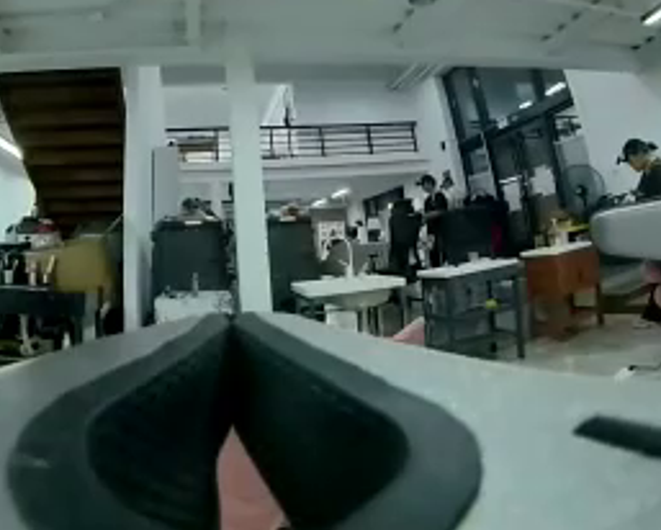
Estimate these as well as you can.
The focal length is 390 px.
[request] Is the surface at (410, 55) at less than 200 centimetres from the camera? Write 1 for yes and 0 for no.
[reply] 0
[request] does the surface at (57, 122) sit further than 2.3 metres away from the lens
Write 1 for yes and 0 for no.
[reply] 1
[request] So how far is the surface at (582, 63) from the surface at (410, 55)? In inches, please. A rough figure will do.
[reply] 91 inches.
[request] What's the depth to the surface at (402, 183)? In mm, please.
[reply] 5300 millimetres.
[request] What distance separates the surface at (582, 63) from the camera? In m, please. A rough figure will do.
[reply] 3.95 metres.
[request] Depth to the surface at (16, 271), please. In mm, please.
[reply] 2301 millimetres.
